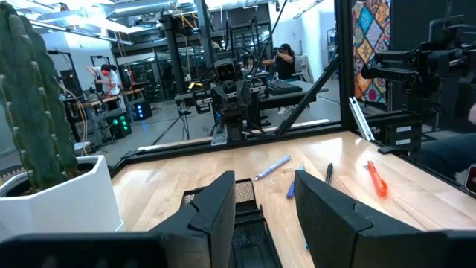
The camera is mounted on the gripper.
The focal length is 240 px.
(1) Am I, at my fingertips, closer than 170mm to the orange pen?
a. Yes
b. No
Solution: b
